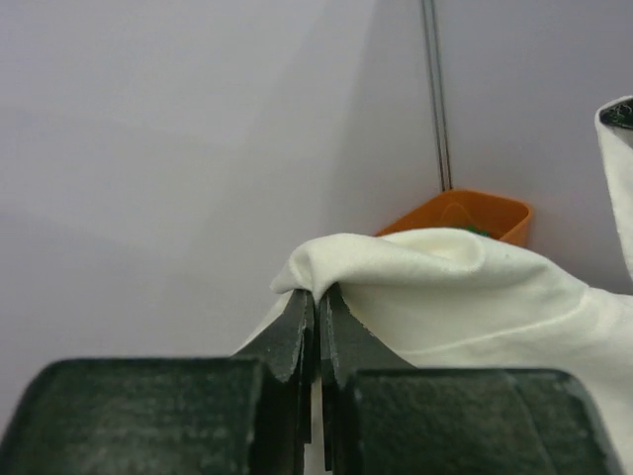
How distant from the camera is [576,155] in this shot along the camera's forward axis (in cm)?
82.6

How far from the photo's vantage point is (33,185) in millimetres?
580

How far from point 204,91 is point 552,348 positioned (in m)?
0.678

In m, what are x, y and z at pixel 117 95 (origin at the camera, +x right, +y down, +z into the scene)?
(-0.326, -0.229, 0.610)

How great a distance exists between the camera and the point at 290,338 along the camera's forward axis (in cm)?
8.9

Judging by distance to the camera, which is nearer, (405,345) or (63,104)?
(405,345)

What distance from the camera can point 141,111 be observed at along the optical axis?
63.8 cm

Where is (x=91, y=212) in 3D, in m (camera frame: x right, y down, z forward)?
(-0.381, -0.045, 0.636)

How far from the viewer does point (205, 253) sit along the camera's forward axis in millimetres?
777

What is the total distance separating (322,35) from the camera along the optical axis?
79.1cm

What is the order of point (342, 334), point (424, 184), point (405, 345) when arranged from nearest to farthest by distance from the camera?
point (342, 334) < point (405, 345) < point (424, 184)

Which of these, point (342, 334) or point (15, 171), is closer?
point (342, 334)

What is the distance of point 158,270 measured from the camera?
28.74 inches

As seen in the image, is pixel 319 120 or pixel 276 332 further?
pixel 319 120

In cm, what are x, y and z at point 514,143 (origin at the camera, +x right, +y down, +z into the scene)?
(46.4, -22.9, 92.4)

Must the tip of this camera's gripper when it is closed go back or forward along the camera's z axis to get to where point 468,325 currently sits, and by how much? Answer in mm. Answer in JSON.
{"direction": "forward", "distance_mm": 21}

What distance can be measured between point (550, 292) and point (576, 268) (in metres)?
0.937

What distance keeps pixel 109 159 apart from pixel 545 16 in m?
0.841

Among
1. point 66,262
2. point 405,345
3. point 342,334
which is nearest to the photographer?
point 342,334

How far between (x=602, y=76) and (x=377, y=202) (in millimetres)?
530

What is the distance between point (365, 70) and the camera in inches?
34.63

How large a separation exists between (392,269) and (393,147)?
2.980 ft

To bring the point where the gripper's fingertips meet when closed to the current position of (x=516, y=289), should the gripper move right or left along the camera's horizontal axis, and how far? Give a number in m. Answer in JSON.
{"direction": "right", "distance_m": 0.086}

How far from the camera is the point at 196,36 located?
65.3cm

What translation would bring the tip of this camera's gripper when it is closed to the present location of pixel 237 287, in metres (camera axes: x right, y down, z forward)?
(-0.181, 0.086, 0.694)

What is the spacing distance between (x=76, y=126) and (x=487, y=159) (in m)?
0.912

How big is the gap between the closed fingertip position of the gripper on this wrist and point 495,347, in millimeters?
90
